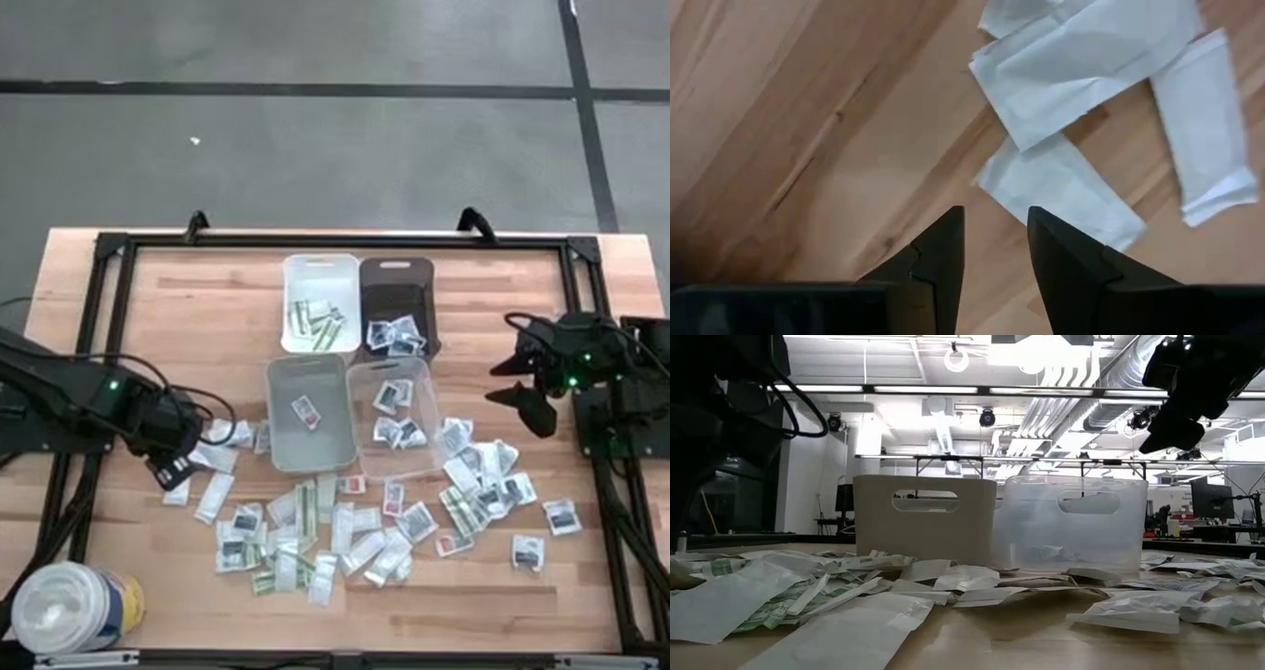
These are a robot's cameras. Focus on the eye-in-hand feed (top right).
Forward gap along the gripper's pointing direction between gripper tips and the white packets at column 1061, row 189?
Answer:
0.027m
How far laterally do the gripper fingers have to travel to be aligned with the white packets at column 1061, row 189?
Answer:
0.030m right
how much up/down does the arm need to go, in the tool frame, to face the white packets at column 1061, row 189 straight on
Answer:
0.001m up
